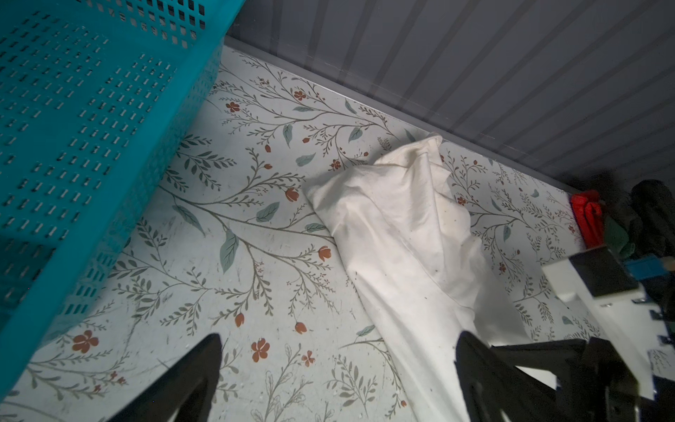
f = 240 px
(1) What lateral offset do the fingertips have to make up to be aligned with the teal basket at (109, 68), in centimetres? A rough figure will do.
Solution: Left: 24 cm.
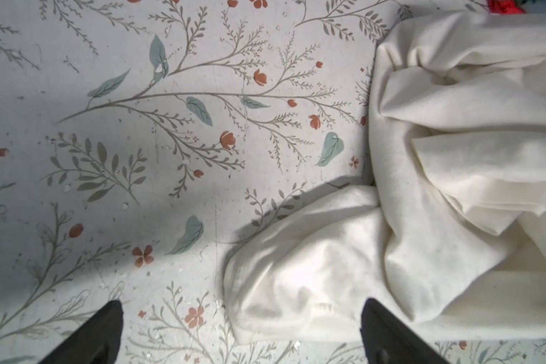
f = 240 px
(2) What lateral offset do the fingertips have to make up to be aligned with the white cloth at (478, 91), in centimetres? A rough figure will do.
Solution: Right: 17 cm.
